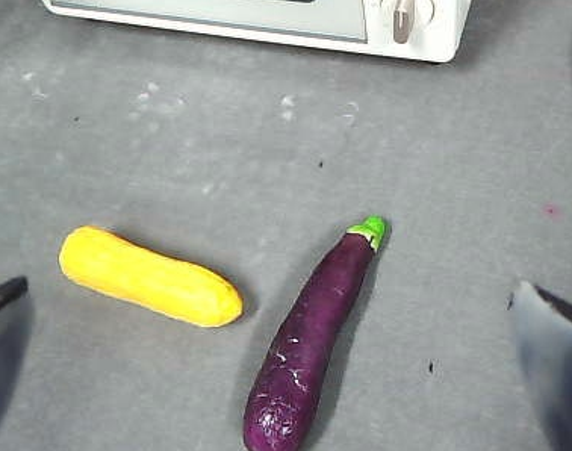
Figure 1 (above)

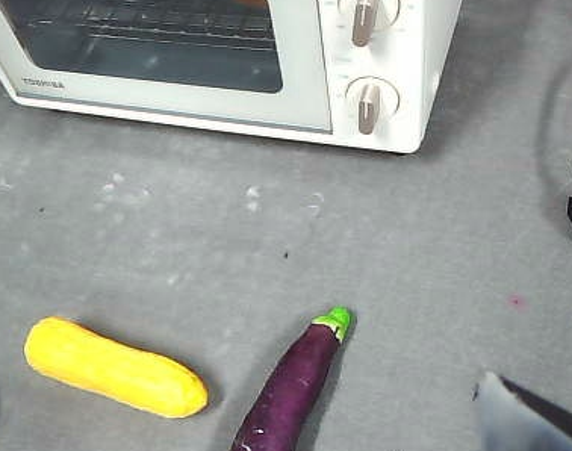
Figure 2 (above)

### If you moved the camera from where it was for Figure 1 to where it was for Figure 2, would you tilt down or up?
Up.

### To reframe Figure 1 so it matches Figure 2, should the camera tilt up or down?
Up.

